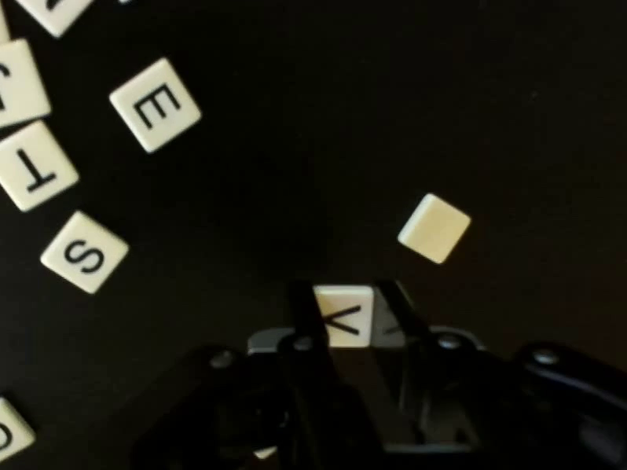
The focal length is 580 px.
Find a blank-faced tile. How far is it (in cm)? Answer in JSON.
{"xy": [435, 229], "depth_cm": 19.7}
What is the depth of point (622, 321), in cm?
23.3
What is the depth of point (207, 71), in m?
0.162
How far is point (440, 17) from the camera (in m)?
0.170
